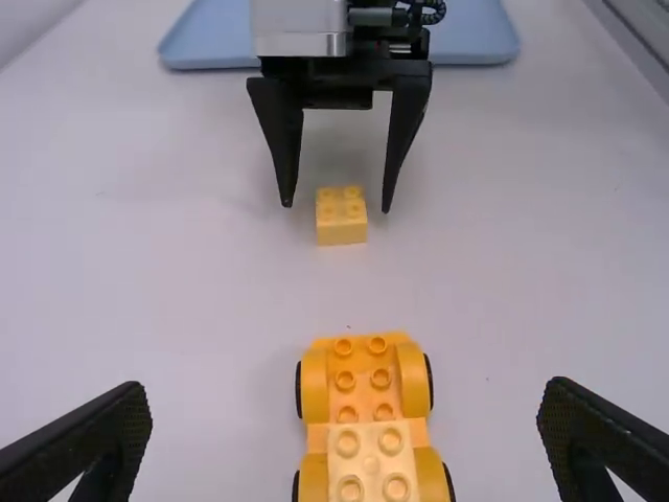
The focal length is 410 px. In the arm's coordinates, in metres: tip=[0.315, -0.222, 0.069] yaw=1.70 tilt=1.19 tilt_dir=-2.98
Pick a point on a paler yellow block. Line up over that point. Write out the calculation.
Paler yellow block: at (371, 462)
Going straight down, the gripper lands at: (364, 477)
Gap right in the picture ≈ 0.003 m
Gap up in the picture ≈ 0.005 m
Picture right, in the arm's axes = (cos(yaw), sin(yaw)) = (cos(1.70), sin(1.70)) = (-0.129, 0.992)
Picture up, in the arm's axes = (-sin(yaw), cos(yaw)) = (-0.992, -0.129)
Move = gap right × picture right + gap up × picture up = 0.003 × (-0.129, 0.992) + 0.005 × (-0.992, -0.129) = (-0.005, 0.002) m
Target = tip + move = (0.315, -0.222) + (-0.005, 0.002) = (0.310, -0.220) m
Distance to move = √((-0.005)² + 0.002²) = 0.005 m
Lined up already (within 0.02 m)? 0.005 < 0.02, so yes
